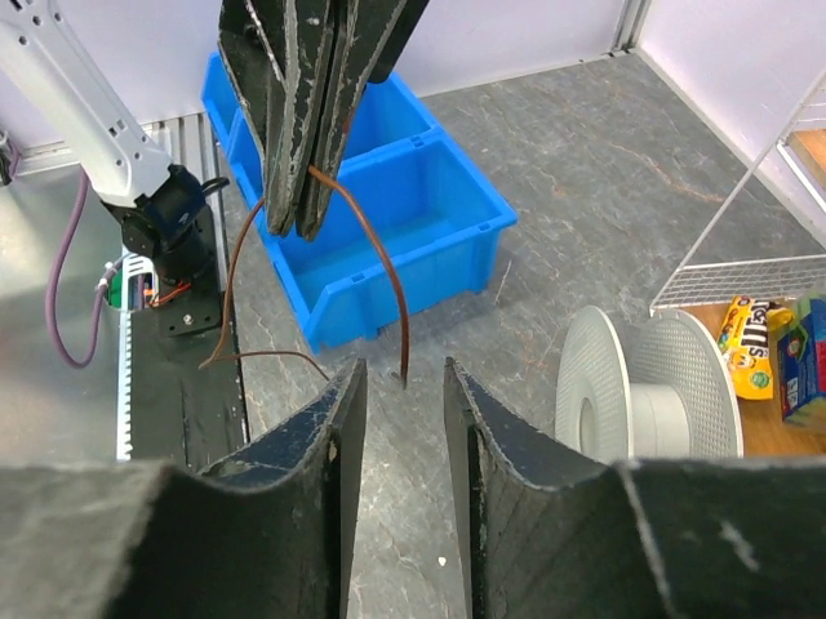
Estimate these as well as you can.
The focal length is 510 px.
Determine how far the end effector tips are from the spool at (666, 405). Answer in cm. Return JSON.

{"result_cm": 29}

